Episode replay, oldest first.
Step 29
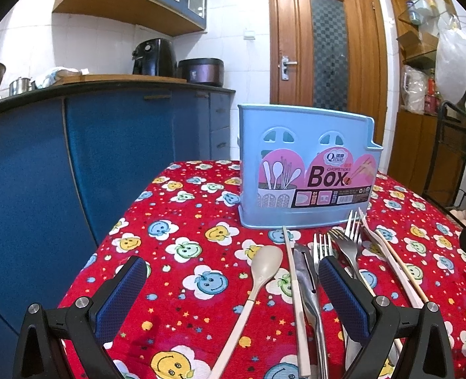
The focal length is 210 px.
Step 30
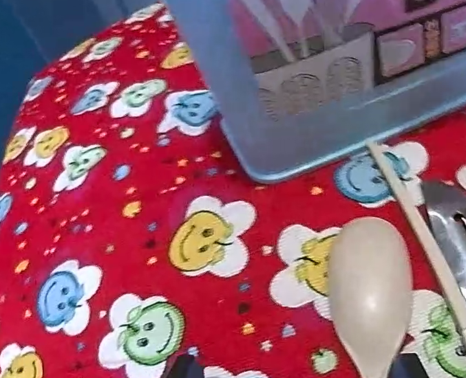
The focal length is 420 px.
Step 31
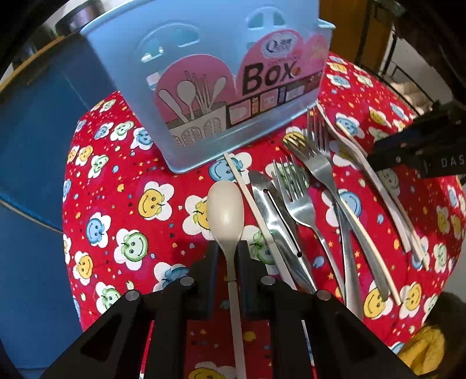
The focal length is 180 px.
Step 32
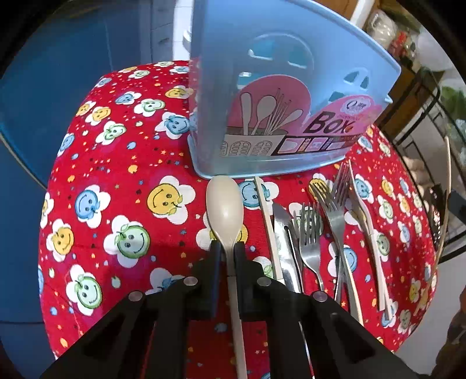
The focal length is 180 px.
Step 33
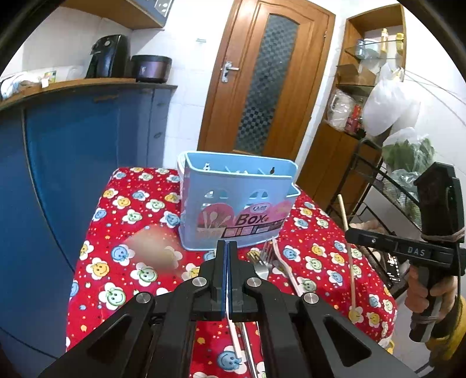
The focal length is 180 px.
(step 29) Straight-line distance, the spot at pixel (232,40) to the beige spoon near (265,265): 160 cm.
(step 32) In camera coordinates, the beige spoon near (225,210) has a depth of 13 cm.
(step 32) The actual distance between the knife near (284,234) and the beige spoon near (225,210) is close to 5 cm.
